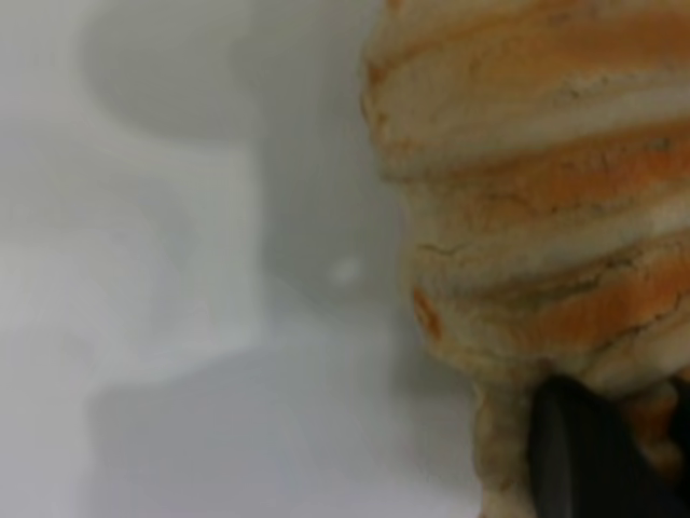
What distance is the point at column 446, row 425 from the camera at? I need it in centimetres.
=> 16.0 cm.
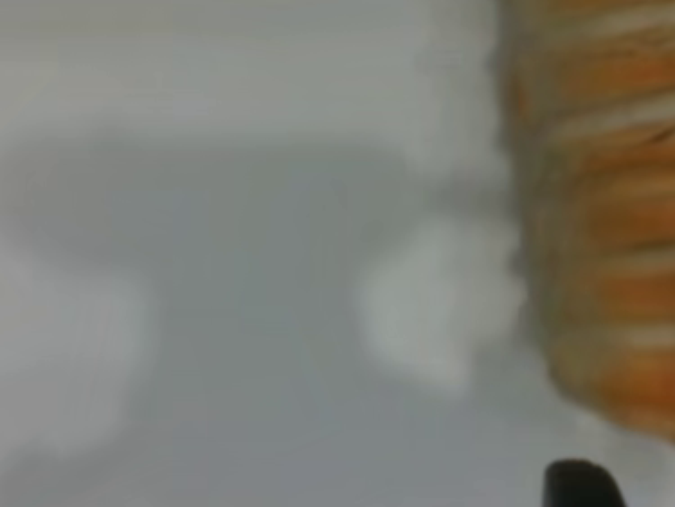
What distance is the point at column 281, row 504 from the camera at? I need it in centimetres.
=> 25.9 cm.
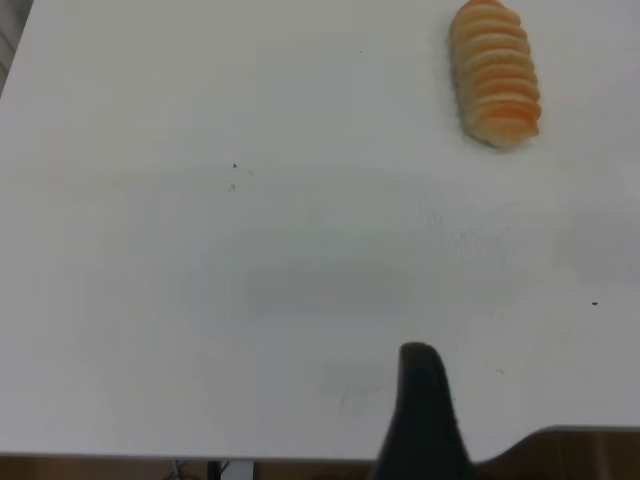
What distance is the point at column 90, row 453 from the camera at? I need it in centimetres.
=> 40.0 cm.
